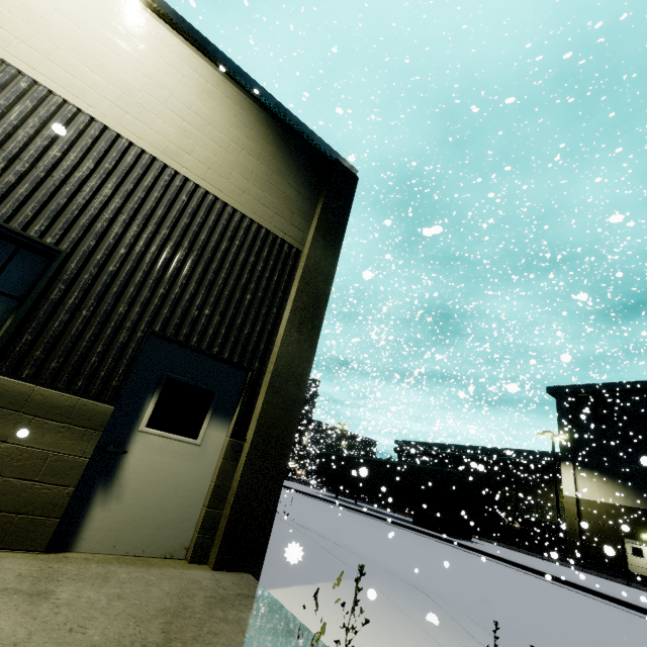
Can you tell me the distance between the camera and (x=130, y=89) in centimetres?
487

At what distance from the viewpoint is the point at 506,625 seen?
6234 mm

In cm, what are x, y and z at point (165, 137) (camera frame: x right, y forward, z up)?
(-246, 502, 288)

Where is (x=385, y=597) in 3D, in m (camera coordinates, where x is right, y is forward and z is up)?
(0.99, 5.16, -4.37)

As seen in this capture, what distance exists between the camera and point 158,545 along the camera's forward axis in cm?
395

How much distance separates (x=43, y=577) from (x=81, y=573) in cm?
32

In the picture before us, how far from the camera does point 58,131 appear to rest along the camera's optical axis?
401cm

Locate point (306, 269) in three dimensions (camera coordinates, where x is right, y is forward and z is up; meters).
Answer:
(-0.30, 5.87, 0.98)

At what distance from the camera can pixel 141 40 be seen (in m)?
5.14

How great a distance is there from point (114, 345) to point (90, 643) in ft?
9.32

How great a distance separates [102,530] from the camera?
12.1 ft

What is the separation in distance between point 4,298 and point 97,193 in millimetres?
1691

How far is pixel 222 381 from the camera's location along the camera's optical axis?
4855mm

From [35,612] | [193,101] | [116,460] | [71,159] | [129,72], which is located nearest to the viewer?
[35,612]

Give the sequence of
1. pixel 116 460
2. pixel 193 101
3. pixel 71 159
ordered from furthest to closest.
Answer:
pixel 193 101
pixel 71 159
pixel 116 460

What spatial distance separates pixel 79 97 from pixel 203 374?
4.16 metres

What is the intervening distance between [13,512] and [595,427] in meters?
41.9

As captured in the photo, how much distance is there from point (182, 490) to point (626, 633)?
11258 millimetres

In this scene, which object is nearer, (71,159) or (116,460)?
(116,460)

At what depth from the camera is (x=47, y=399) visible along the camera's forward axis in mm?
3541

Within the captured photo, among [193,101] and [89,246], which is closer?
[89,246]

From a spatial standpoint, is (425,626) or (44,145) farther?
(425,626)

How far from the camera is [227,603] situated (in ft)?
10.5
